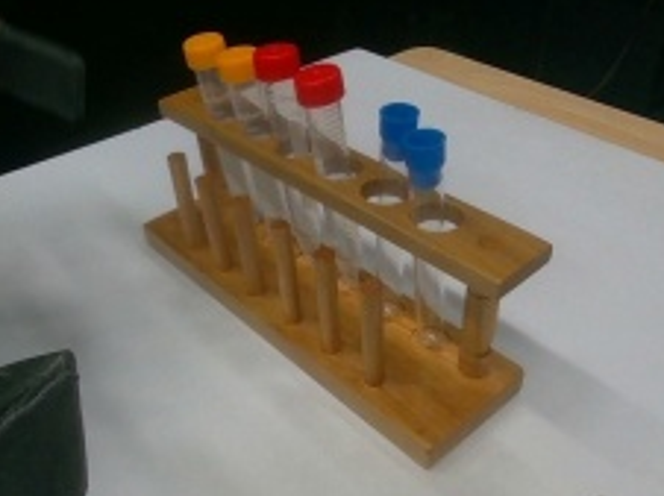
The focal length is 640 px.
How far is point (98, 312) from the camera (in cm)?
36.6
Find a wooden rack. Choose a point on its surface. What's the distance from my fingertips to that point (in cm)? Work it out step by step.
Where the fingertips would meet: pixel (378, 377), depth ≈ 11.2 cm
Wooden rack: pixel (427, 391), depth ≈ 29.1 cm
Forward = object depth − fingertip depth = 29.1 − 11.2 = 17.9 cm
Right of the fingertips ≈ 3.6 cm
Down from the fingertips ≈ 1.7 cm
Total distance = √(forward² + right² + down²) = √(17.9² + 3.6² + 1.7²) = 18.3 cm
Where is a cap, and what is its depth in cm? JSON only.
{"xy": [318, 80], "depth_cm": 26.3}
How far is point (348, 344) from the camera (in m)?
0.316
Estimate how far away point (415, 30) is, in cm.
144.4
